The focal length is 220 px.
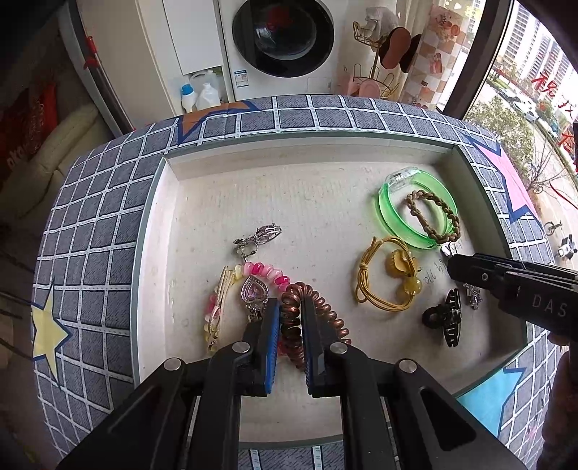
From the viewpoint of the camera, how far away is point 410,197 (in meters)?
0.165

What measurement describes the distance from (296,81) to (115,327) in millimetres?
1319

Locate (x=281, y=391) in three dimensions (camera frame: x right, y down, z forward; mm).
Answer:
(-6, 92, 121)

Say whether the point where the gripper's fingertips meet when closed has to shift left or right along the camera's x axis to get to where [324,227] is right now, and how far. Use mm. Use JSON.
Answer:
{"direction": "right", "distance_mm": 25}

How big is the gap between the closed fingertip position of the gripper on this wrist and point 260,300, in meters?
0.021

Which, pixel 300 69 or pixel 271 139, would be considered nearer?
pixel 271 139

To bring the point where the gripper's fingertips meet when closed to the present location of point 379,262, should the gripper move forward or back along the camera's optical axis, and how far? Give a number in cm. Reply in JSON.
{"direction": "forward", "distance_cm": 2.2}

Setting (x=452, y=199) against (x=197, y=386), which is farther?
(x=452, y=199)

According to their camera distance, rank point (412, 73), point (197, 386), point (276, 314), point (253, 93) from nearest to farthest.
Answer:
point (197, 386)
point (276, 314)
point (412, 73)
point (253, 93)

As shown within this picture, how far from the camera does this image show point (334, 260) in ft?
0.505

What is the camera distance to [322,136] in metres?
0.167

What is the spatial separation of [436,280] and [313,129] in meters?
0.189

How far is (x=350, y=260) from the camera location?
15.4 cm

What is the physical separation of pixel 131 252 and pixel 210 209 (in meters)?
0.085

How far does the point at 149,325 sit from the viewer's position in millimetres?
121

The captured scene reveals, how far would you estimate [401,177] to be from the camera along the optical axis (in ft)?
0.565

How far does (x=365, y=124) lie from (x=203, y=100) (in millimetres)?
1023

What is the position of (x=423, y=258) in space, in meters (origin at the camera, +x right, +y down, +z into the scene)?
(0.103, 0.009, 0.153)

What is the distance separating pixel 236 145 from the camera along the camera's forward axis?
0.540 feet

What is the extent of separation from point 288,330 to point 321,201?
10.2 cm

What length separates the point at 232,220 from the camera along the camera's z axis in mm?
168

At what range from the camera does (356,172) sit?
0.613ft

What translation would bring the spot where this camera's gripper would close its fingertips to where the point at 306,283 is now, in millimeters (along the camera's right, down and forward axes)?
(10, -10, 17)

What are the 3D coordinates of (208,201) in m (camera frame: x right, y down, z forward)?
(-0.070, -0.038, 0.176)

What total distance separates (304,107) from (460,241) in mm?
224

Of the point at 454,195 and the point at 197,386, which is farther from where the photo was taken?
the point at 454,195

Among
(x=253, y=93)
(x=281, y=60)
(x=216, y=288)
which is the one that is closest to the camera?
(x=216, y=288)
